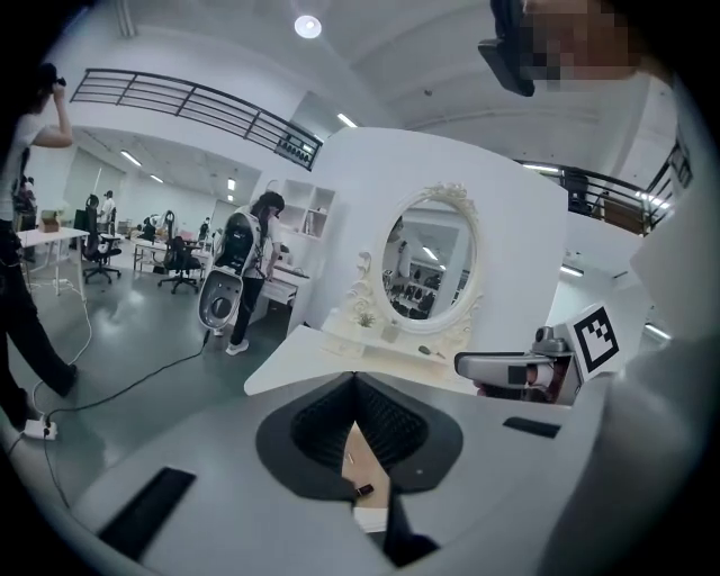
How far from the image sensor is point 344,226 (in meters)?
2.068

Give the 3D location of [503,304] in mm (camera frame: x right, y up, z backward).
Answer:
(856, -101, -811)

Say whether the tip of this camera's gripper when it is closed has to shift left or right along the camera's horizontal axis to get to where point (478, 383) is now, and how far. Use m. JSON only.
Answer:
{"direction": "right", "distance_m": 0.135}

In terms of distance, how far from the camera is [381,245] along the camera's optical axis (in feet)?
2.291

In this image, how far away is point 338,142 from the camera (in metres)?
2.811

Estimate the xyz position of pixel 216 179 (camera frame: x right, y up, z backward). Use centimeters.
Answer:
(-344.2, 265.1, -304.7)

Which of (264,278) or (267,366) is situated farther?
(264,278)

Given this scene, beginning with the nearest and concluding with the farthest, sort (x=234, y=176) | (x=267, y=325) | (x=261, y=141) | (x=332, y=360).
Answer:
(x=332, y=360), (x=267, y=325), (x=261, y=141), (x=234, y=176)

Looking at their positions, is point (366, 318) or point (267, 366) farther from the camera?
point (366, 318)

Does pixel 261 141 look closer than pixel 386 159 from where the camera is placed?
No

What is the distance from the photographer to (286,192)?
193.9 cm

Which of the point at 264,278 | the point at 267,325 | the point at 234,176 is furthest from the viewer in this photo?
the point at 234,176

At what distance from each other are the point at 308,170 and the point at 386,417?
4565mm

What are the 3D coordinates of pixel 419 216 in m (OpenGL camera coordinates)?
(1.243, 1.410, -3.142)

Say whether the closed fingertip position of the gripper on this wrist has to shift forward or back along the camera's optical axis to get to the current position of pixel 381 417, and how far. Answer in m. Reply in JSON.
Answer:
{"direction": "back", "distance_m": 0.036}

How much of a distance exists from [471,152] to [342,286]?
5.944ft

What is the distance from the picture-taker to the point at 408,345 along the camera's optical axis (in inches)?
27.55

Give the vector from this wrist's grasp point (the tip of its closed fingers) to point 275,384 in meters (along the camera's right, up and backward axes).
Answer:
(-0.224, -0.204, -0.279)

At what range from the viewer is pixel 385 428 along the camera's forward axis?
72mm

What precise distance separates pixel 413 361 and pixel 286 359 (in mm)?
512

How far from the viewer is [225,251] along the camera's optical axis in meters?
1.089

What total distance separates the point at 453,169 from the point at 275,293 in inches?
75.55

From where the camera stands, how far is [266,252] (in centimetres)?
123.1

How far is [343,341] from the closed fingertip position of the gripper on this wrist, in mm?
535

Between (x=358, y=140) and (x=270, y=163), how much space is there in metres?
1.847

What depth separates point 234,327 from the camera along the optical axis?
1.347m

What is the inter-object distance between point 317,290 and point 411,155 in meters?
1.965
